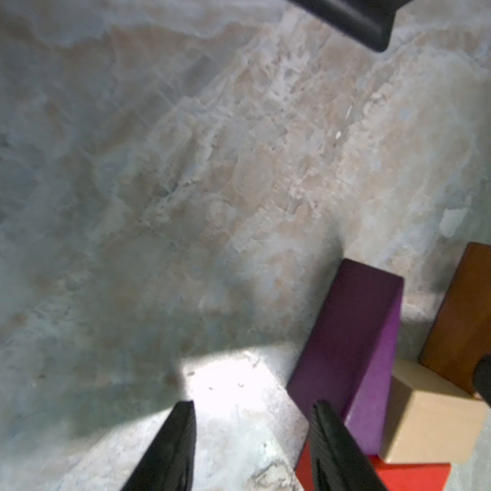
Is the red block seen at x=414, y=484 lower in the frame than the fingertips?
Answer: Yes.
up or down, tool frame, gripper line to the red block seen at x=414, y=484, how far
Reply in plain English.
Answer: In the end effector frame, the vertical misalignment between the approach axis and the red block seen at x=414, y=484 is 4.7 centimeters down.
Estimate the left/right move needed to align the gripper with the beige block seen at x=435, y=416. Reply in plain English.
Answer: To line the gripper up with the beige block seen at x=435, y=416, it needs to move 7.3 centimeters to the right.
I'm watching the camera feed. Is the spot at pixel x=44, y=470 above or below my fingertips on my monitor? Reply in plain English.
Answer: The spot at pixel x=44, y=470 appears below the fingertips in the photo.
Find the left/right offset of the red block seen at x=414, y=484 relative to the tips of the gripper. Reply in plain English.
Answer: With respect to the gripper tips, the lateral displacement of the red block seen at x=414, y=484 is 6.7 centimeters to the right.
